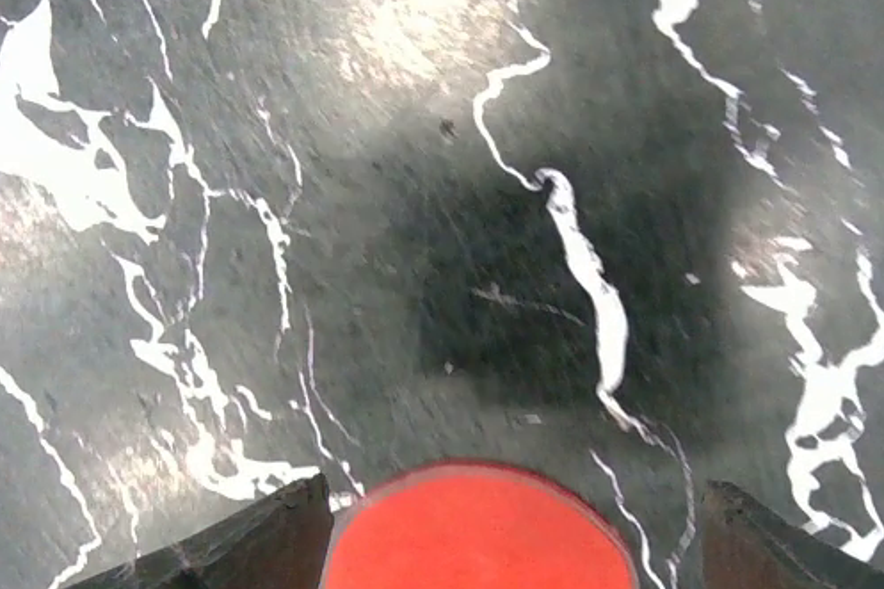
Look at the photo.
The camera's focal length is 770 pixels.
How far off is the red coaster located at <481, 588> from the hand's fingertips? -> Around 5.6 centimeters
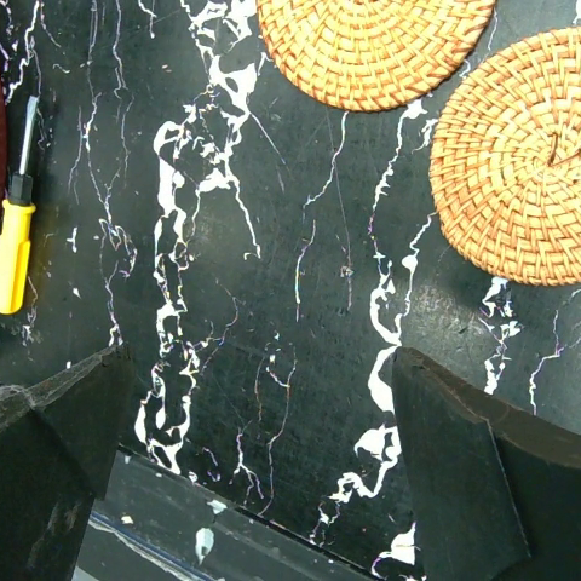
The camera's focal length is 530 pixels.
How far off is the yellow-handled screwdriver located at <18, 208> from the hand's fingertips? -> Around 25.3 centimeters
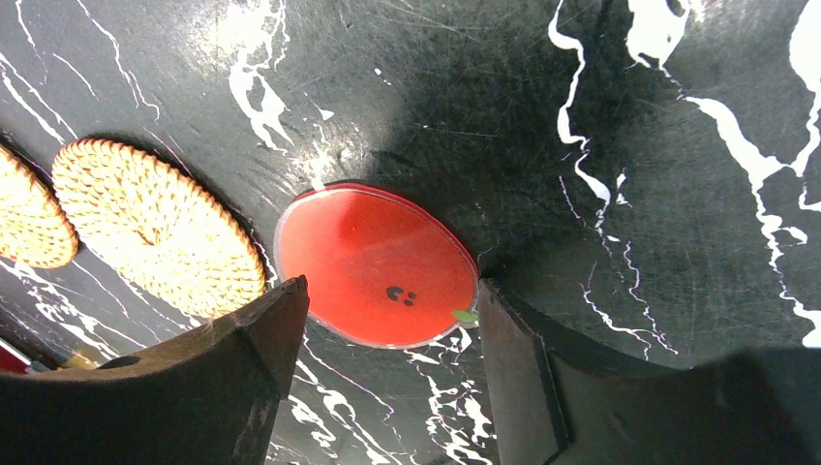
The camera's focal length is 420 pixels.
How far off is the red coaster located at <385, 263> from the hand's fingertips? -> Around 1.1 centimeters
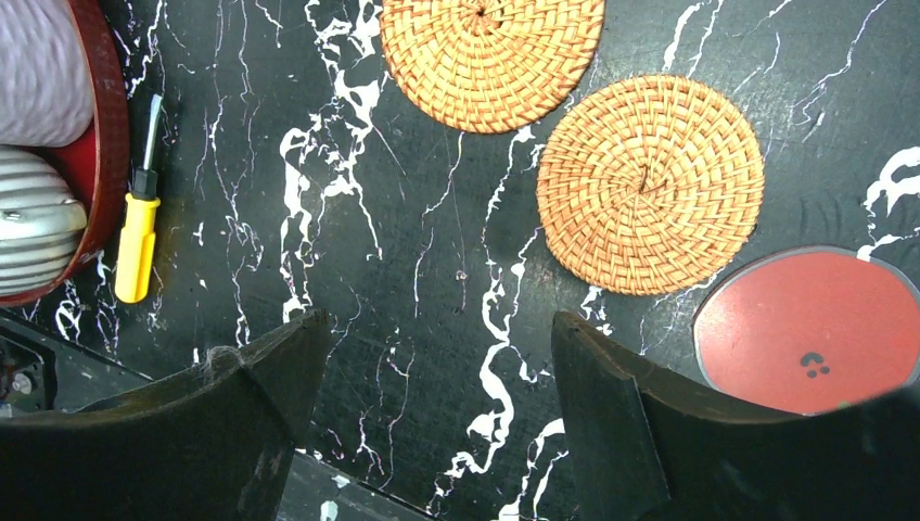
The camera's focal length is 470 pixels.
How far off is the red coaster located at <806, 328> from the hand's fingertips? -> Around 17.4 centimeters
